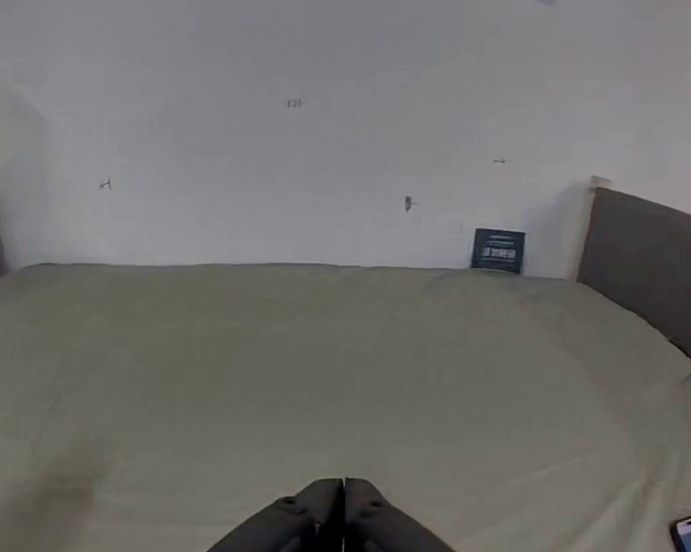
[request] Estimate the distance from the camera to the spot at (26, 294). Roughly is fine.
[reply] Approx. 31 in
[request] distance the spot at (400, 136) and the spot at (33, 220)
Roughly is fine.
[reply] Approx. 53 in
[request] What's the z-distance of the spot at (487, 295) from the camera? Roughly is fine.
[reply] Approx. 33 in
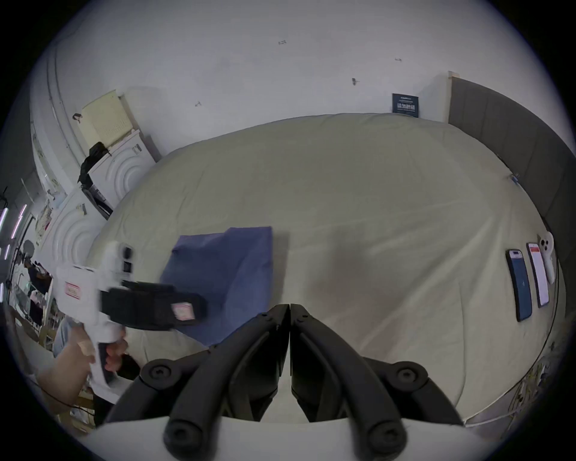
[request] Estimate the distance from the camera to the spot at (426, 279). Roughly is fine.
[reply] Approx. 7 in
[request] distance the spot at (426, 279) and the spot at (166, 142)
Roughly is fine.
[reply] Approx. 67 in
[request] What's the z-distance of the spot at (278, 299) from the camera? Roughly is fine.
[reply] Approx. 9 in
